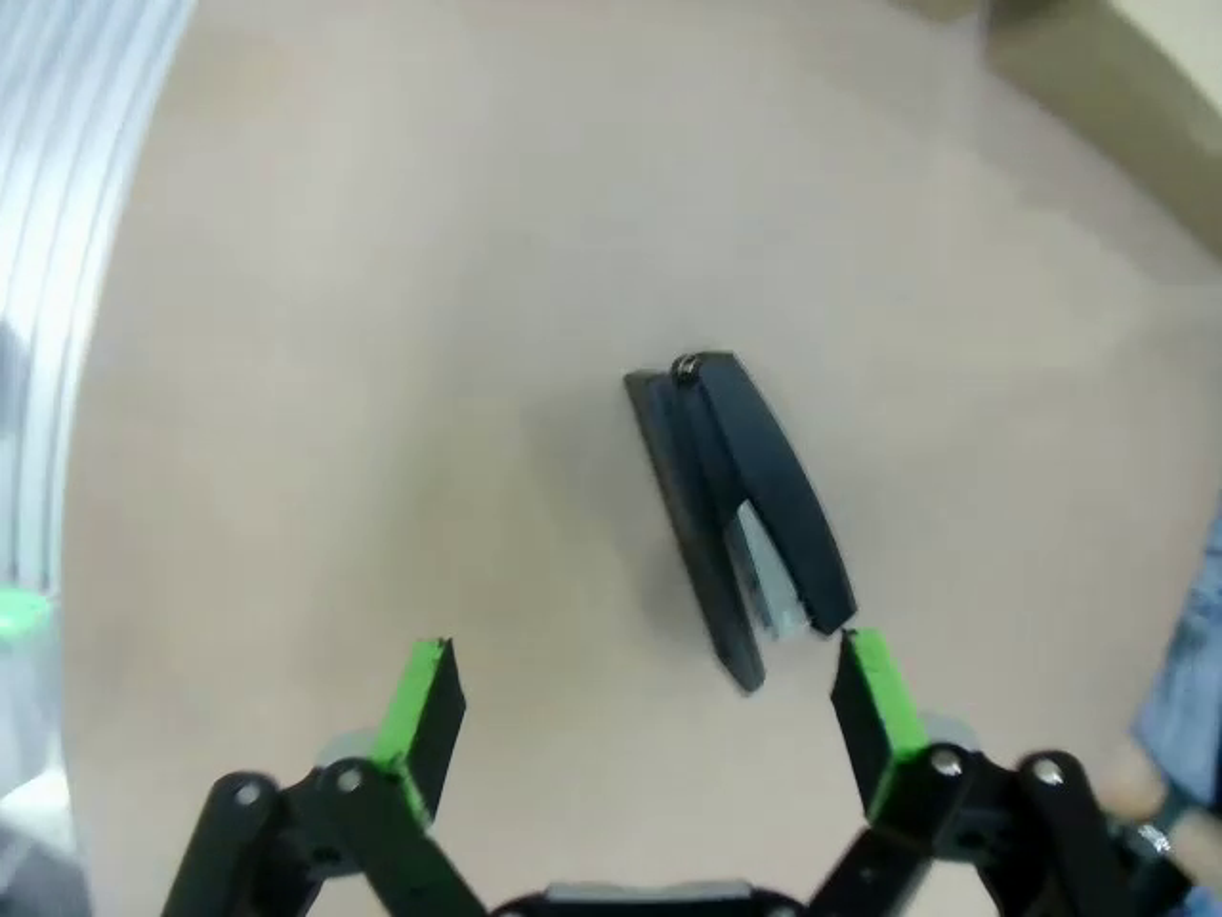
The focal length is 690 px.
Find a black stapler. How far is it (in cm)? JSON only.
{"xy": [760, 554], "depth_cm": 23.7}
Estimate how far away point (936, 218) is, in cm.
24.7
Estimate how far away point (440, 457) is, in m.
0.234
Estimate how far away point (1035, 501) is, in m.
0.278
